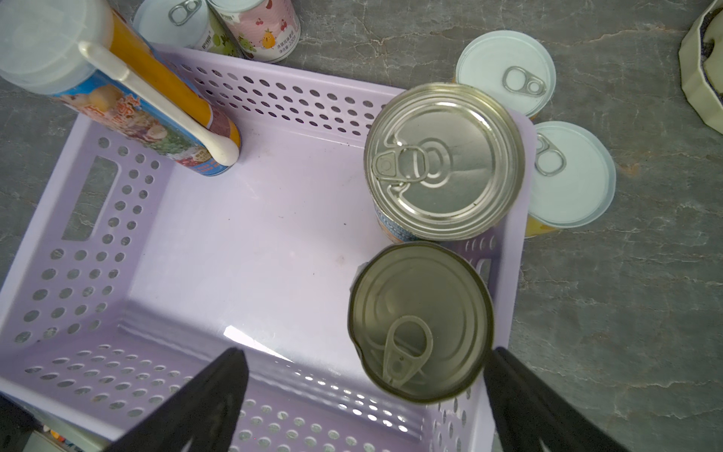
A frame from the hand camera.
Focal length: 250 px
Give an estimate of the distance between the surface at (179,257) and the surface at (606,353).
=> Approx. 402 millimetres.
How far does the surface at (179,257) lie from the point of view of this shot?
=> Approx. 258 millimetres.
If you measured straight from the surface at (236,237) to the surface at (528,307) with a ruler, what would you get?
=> Approx. 282 millimetres.
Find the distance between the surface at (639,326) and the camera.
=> Approx. 216 millimetres.
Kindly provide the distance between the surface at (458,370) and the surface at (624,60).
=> Approx. 337 millimetres.
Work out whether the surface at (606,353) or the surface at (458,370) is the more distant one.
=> The surface at (606,353).
